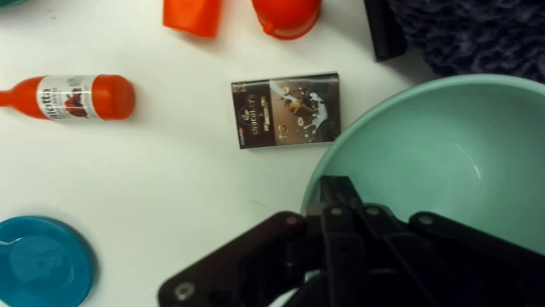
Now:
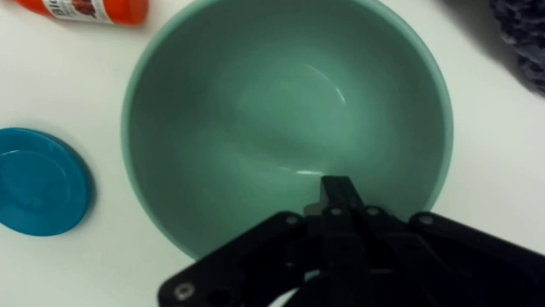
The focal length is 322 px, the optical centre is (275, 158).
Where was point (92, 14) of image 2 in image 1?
[85, 115]
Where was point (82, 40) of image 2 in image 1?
[78, 133]
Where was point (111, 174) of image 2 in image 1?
[111, 250]
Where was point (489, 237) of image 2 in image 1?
on the gripper
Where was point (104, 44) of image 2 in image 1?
[98, 134]
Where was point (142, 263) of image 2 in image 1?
out of view
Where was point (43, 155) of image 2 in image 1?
[46, 238]
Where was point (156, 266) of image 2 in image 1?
out of view
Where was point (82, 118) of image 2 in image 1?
[81, 202]
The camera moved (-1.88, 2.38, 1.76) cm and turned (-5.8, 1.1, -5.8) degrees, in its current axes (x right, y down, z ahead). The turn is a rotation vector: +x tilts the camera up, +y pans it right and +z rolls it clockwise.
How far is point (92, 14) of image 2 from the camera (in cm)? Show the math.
Match in image 1: (85, 115)
Lens distortion: small
With the camera's turn undone = (85, 115) rotated by (5.8, -1.1, 5.8) degrees = (79, 60)
Parallax in y = 60 - 14 = 46 px
Pixels from centre = 60 - 158 = -98 px
Depth = (focal length * move down - pixels from centre * move ahead) / parallax = (322 * 2.38 - (-98) * 1.76) / 46 = (766.36 - (-172.48)) / 46 = 938.84 / 46 = 20.4 cm
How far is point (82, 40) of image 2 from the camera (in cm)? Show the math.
Match in image 1: (78, 133)
Lens distortion: small
With the camera's turn undone = (78, 133) rotated by (5.8, -1.1, 5.8) degrees = (71, 79)
Parallax in y = 79 - 40 = 39 px
Pixels from centre = 79 - 158 = -79 px
Depth = (focal length * move down - pixels from centre * move ahead) / parallax = (322 * 2.38 - (-79) * 1.76) / 39 = (766.36 - (-139.04)) / 39 = 905.4 / 39 = 23.2 cm
